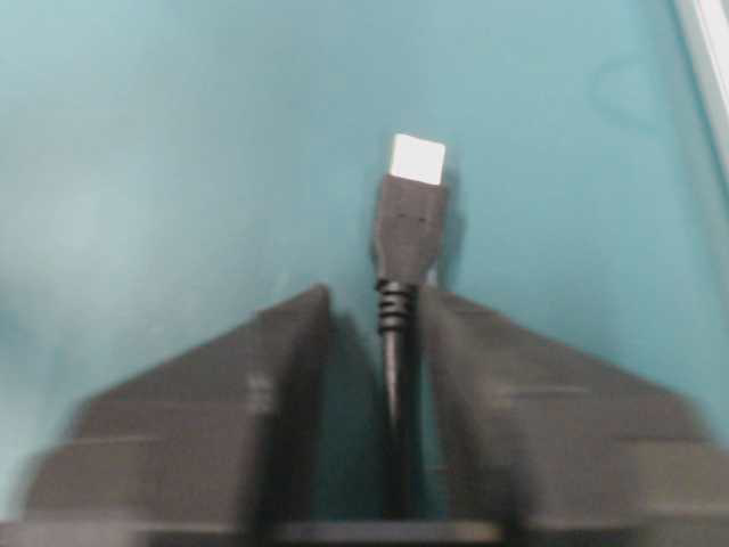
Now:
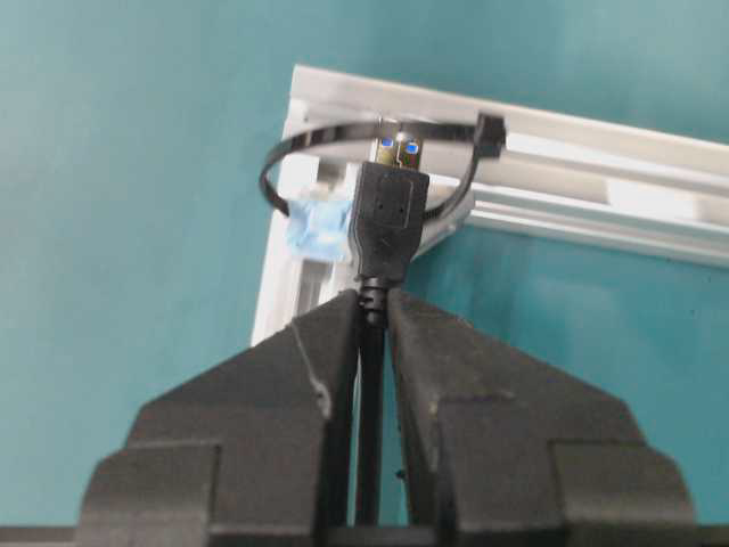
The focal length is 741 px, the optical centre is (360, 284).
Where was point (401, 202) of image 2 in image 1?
moved
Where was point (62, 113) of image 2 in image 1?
out of view
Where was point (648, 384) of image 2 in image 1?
out of view
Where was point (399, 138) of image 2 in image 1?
moved
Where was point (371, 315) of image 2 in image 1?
moved
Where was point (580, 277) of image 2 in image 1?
out of view
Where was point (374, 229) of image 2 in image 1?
moved
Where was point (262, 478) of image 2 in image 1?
on the gripper
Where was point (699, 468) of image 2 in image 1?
out of view
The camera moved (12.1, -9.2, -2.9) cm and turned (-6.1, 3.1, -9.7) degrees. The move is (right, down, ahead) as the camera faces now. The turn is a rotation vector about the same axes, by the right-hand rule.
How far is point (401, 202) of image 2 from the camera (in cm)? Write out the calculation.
Match in image 1: it moved, so can't triangulate
Depth by eye ≈ 15.4 cm
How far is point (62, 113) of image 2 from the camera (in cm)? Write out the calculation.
Match in image 1: out of view, so can't triangulate
Depth by eye ≈ 23.2 cm
